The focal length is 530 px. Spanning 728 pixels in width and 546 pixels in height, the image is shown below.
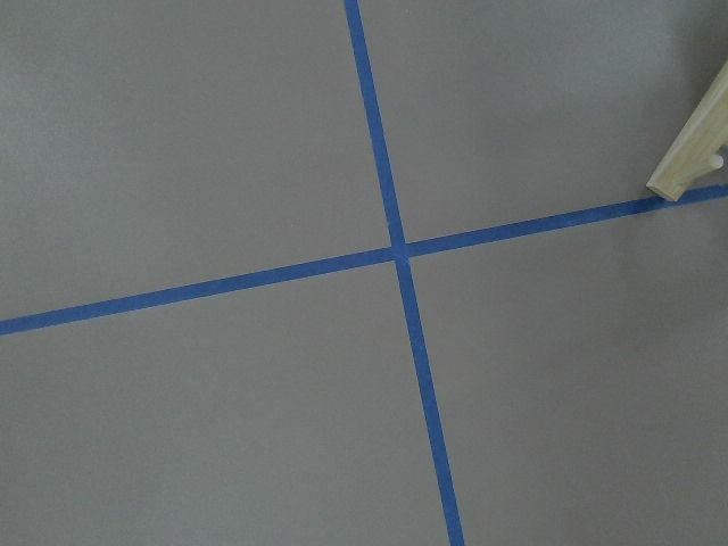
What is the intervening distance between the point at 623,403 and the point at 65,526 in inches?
15.51

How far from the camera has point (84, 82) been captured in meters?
0.376

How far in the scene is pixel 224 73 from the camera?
14.86 inches

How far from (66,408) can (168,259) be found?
0.124m

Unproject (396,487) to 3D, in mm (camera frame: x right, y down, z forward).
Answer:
(22, 145, 364)

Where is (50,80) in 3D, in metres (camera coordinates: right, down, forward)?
(-0.224, -0.140, 0.375)

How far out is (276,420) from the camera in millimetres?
365

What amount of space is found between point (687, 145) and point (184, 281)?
0.355m

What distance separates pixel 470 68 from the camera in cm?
38.0

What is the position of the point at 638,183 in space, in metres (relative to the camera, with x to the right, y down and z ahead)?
(0.195, -0.066, 0.377)

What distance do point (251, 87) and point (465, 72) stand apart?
0.153 m

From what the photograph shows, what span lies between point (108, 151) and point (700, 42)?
1.417ft

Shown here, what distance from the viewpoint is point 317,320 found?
0.369 metres

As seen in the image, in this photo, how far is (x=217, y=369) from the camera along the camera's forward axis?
366 mm

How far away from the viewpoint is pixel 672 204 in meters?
0.377

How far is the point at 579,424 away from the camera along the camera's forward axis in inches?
14.51

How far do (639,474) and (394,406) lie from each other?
0.178m

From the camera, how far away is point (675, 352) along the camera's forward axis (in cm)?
37.2
